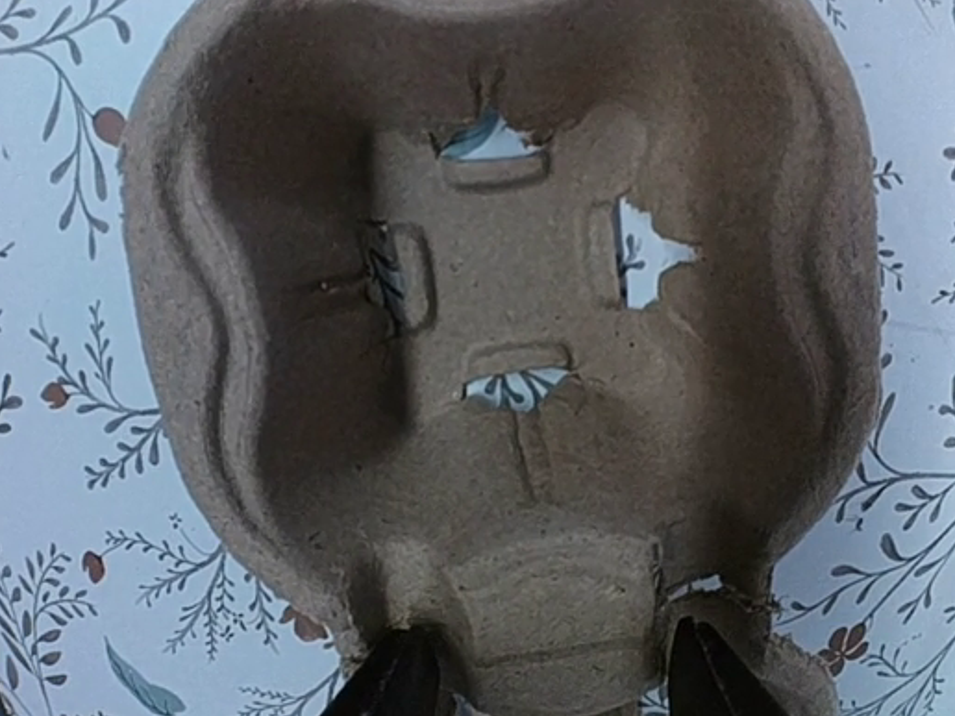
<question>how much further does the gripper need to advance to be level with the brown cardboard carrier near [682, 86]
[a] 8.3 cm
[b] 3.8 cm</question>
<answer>[b]</answer>
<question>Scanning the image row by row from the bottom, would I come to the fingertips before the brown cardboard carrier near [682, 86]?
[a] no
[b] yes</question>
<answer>[b]</answer>
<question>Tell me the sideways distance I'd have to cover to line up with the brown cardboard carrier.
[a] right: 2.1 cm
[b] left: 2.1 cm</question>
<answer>[a]</answer>
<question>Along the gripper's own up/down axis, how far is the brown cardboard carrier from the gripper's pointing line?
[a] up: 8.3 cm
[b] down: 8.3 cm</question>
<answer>[a]</answer>
